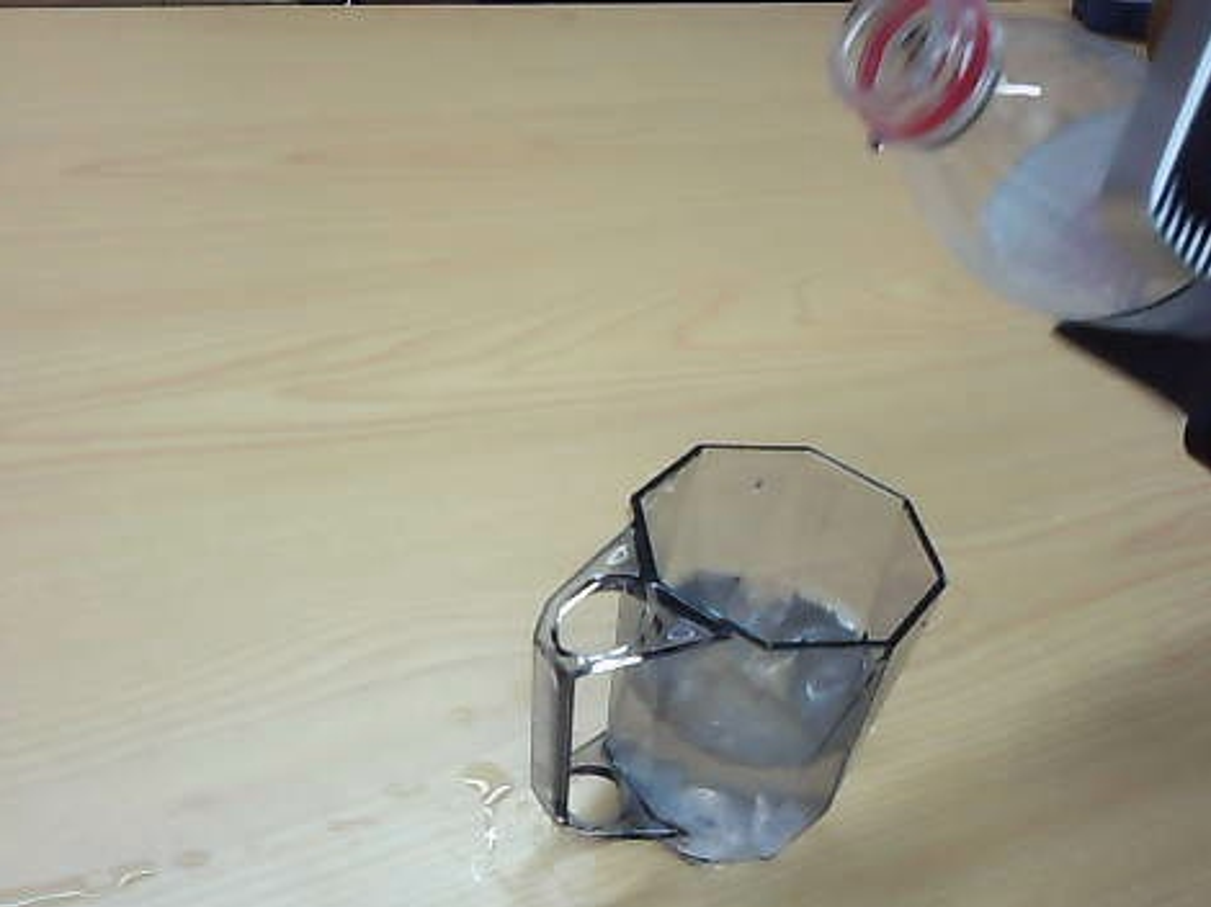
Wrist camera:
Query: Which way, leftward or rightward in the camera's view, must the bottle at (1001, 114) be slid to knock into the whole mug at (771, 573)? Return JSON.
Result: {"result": "leftward"}
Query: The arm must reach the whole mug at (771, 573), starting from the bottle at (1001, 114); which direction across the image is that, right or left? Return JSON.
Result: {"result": "left"}
